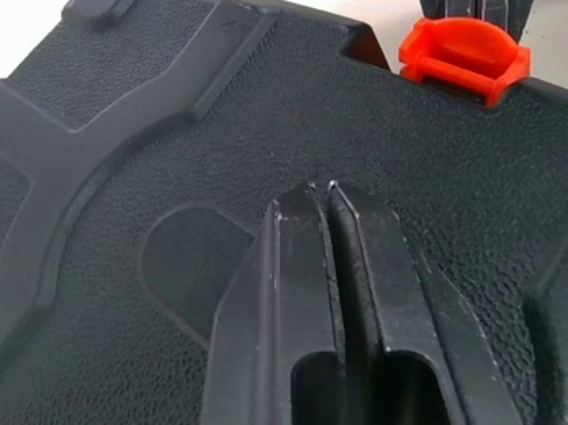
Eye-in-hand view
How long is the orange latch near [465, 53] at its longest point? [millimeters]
27 millimeters.
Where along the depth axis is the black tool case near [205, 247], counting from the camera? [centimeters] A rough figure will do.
11 centimeters.
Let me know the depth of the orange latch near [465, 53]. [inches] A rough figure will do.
5 inches.
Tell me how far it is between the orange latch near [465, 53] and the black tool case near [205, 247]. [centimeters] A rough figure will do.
7 centimeters.
